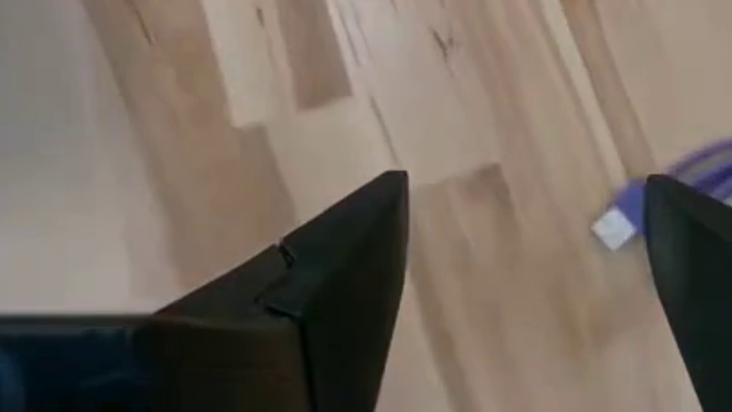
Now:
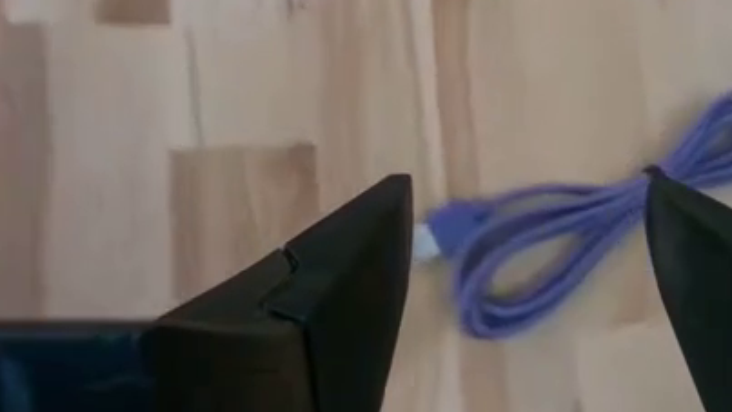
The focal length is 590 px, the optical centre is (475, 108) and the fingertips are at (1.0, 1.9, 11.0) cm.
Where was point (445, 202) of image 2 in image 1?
[626, 183]
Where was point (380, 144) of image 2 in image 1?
[554, 147]
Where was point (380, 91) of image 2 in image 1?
[540, 100]
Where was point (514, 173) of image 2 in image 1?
[683, 140]
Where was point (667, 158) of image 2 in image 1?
out of view
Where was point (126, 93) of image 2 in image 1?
[337, 161]
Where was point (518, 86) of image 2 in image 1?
[662, 59]
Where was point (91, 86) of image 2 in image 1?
[310, 163]
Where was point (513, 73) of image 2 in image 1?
[653, 49]
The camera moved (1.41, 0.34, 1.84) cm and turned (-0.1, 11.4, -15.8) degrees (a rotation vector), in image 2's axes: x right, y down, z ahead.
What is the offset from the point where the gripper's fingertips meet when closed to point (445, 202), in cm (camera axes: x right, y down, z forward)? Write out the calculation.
In image 1: (626, 183)
Lens distortion: small
Without the rotation = (626, 183) rotated by (0.1, -11.4, 15.8) degrees = (482, 201)
Disparity in x = 482 - 445 = 37 px
Pixels from centre = 482 - 475 = 7 px
Depth = (focal length * move right - pixels from centre * move ahead) / disparity = (590 * 1.41 - 7 * 1.84) / 37 = (831.9 - 12.88) / 37 = 819.02 / 37 = 22.1 cm
Right of the camera = (x - centre x) * depth / focal length = (445 - 475) * 22.1 / 590 = -1.1 cm
Down from the camera = (y - centre y) * depth / focal length = (202 - 108) * 22.1 / 590 = 3.5 cm
Offset = (right, down, depth) - fingertips = (-1.1, 3.5, 22.1) - (1.0, 1.9, 11.0) = (-2.1, 1.6, 11.1) cm
Would the fingertips close on that exact spot? no
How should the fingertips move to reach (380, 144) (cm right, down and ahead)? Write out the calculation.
In image 1: (554, 147)
Lens distortion: small
Without the rotation = (554, 147) rotated by (0.1, -11.4, 15.8) degrees = (424, 150)
Disparity in x = 424 - 380 = 44 px
Pixels from centre = 424 - 475 = -51 px
Depth = (focal length * move right - pixels from centre * move ahead) / disparity = (590 * 1.41 - (-51) * 1.84) / 44 = (831.9 - (-93.84)) / 44 = 925.74 / 44 = 21.0 cm
Right of the camera = (x - centre x) * depth / focal length = (380 - 475) * 21.0 / 590 = -3.4 cm
Down from the camera = (y - centre y) * depth / focal length = (144 - 108) * 21.0 / 590 = 1.3 cm
Offset = (right, down, depth) - fingertips = (-3.4, 1.3, 21.0) - (1.0, 1.9, 11.0) = (-4.4, -0.6, 10.0) cm
Would the fingertips close on that exact spot? no
